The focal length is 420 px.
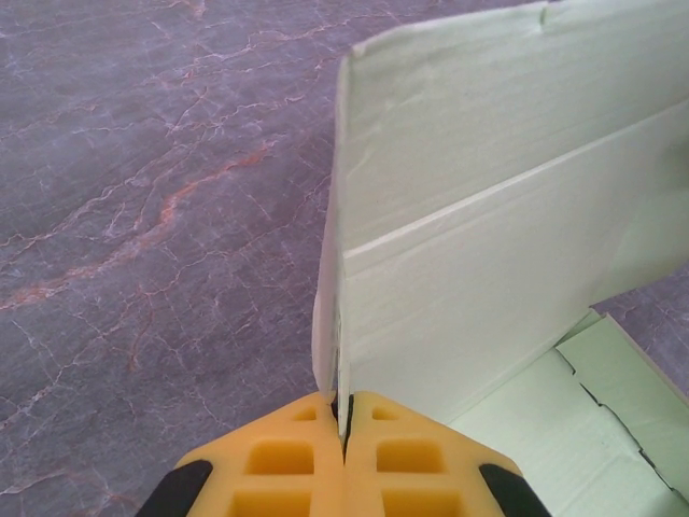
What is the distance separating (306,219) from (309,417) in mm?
178

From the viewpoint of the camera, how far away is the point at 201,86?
293mm

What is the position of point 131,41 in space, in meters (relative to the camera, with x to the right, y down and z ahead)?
(-0.151, -0.158, 0.305)

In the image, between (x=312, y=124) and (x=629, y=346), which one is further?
(x=312, y=124)

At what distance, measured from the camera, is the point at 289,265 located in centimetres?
23.3

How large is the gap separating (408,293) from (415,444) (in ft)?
0.124

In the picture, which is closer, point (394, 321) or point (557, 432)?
point (394, 321)

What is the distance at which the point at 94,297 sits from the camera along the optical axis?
20.5 centimetres

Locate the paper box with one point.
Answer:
(484,215)

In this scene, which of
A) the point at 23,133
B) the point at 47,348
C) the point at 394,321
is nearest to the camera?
the point at 394,321

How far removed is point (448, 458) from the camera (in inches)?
2.56

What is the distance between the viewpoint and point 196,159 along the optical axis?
25.9cm

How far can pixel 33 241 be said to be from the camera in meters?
0.215

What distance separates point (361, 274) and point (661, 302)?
0.877ft

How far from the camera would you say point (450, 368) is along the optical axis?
150 millimetres

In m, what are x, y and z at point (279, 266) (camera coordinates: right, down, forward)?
(-0.033, 0.004, 0.231)

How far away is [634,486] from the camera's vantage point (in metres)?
0.194

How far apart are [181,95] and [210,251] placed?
12.7 cm
